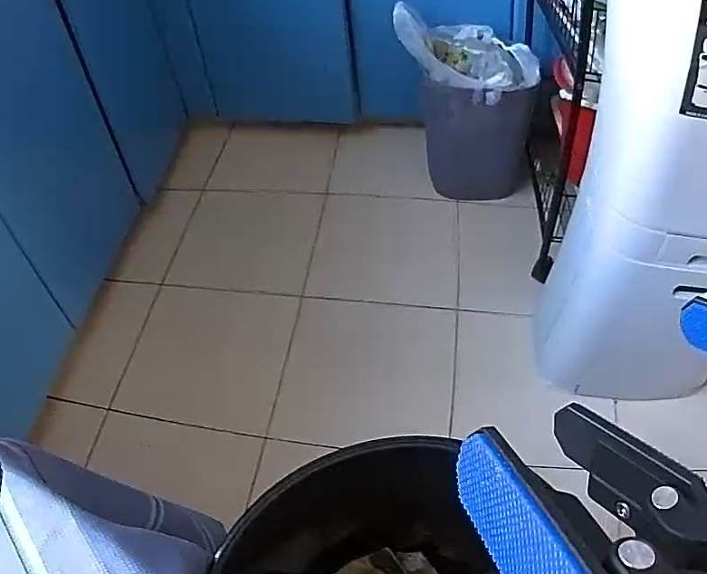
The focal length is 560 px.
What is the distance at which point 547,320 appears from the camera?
3.032ft

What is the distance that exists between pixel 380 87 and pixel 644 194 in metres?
0.827

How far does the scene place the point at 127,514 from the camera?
36.5 cm

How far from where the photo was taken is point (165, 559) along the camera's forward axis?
0.219 meters

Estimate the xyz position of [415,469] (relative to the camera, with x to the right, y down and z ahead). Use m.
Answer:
(0.041, 0.111, 0.332)

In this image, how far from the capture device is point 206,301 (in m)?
1.070

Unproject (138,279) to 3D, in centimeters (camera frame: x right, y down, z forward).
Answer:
(-44.6, -1.7, 110.8)

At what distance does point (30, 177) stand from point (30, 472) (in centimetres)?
73.3

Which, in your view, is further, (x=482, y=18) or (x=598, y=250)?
(x=482, y=18)

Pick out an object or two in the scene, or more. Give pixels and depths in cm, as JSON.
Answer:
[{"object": "white cylindrical appliance", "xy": [701, 195], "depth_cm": 57.2}, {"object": "black round trash bin", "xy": [258, 539], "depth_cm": 30.4}, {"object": "plastic bag", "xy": [494, 64], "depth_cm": 100.8}]

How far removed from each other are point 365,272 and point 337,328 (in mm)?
144

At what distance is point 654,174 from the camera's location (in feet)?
1.900

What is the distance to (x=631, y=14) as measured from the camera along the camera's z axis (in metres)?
0.499

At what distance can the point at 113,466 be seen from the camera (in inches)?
33.12

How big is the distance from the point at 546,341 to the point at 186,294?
692 mm

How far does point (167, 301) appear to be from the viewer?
106.7cm

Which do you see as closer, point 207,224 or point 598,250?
point 598,250

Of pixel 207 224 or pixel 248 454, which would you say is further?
pixel 207 224
